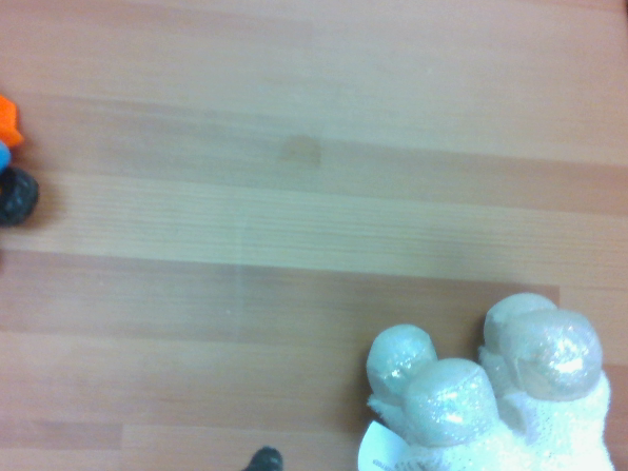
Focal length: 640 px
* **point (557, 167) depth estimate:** 14.7 inches
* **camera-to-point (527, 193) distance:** 14.5 inches
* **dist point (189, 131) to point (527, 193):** 7.7 inches
